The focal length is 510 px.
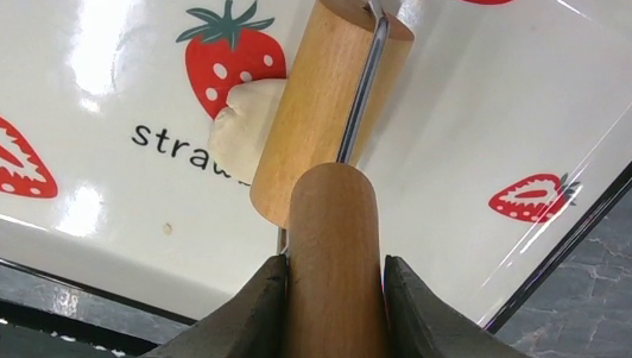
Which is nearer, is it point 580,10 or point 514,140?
point 580,10

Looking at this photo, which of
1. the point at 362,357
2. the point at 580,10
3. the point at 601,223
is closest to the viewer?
the point at 362,357

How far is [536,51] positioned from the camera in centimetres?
22.9

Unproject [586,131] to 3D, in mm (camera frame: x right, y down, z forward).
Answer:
(134, -23, 247)

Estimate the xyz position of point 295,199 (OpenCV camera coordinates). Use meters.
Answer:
(-0.006, 0.006, 0.155)

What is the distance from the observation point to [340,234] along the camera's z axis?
0.134 m

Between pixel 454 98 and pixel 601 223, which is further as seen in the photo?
pixel 601 223

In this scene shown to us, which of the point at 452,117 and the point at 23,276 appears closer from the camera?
the point at 452,117

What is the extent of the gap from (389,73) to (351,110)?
0.078 feet

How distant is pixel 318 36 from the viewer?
0.195 m

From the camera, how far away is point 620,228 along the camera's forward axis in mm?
280

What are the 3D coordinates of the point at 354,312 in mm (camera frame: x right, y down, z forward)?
(9, 30, 113)

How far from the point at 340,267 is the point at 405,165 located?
5.79 inches

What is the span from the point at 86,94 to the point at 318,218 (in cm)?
16.4

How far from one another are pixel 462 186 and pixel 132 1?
0.179 m

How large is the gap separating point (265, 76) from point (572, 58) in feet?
0.460

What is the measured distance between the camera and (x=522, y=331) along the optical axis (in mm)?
325

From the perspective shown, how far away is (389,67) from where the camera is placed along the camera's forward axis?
7.99 inches

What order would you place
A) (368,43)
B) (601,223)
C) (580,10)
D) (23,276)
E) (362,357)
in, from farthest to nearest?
(23,276)
(601,223)
(580,10)
(368,43)
(362,357)

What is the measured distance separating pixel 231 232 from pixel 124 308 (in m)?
0.098

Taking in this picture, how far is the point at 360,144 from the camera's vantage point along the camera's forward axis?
0.221m

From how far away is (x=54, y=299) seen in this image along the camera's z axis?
12.88 inches

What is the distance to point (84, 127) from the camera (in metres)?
0.260
